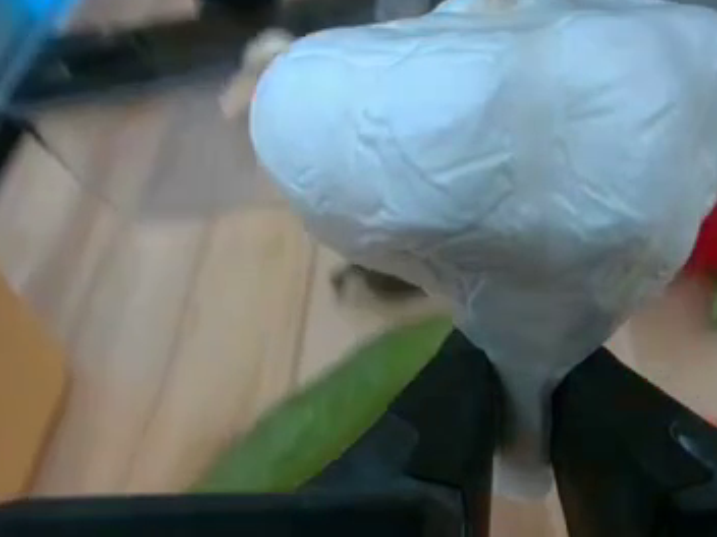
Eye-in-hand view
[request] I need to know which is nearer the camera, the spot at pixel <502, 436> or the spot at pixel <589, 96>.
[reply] The spot at pixel <589, 96>
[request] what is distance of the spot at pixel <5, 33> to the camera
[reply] About 2.747 m
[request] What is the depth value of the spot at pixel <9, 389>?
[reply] About 0.314 m
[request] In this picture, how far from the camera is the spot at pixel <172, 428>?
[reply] About 0.329 m
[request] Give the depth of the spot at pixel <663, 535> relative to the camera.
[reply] About 0.057 m
